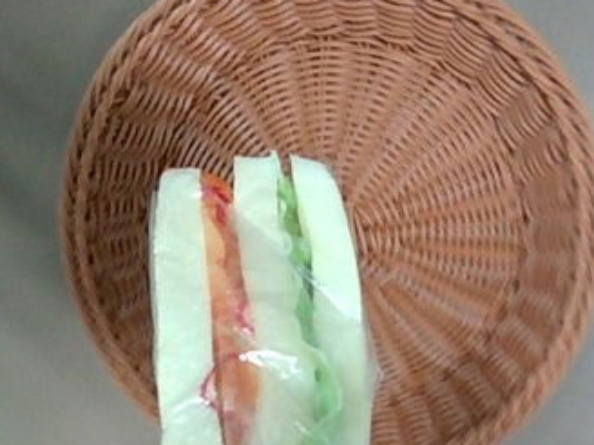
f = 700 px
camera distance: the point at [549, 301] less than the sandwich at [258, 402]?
no
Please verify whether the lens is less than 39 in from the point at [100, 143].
yes
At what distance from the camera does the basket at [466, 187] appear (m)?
Roughly 0.394 m.
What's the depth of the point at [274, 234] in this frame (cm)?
19.1 cm from the camera.
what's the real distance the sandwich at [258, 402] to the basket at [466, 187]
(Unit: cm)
About 26.9 cm.
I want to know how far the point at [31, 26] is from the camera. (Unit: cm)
That's 45.1 cm.
